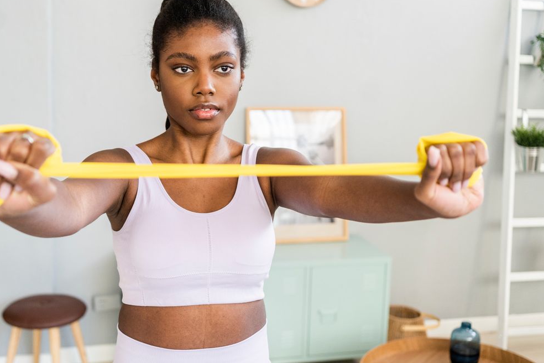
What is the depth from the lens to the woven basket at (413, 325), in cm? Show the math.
Edges: (388, 322), (440, 322)
Actual size across the line of sight ≈ 29.9 cm
Size in pixels = 440 - 388 = 52 px
Focal length ≈ 550 px
Distance = focal length × actual size / size in pixels = 550 × 29.9 / 52 = 316.2 cm
